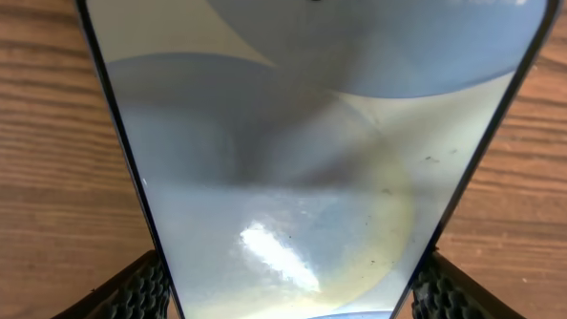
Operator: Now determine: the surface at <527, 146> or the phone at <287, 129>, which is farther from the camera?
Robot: Probably the surface at <527, 146>.
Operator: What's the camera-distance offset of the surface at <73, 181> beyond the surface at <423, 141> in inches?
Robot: 2.2 in behind.
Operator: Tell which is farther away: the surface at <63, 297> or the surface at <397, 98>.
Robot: Farther: the surface at <63, 297>
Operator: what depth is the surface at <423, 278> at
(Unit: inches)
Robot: Looks like 3.6 in.
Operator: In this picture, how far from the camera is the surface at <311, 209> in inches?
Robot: The camera is 3.1 in from the surface at <311, 209>.
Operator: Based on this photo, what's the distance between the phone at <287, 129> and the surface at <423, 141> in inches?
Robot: The distance is about 1.2 in.
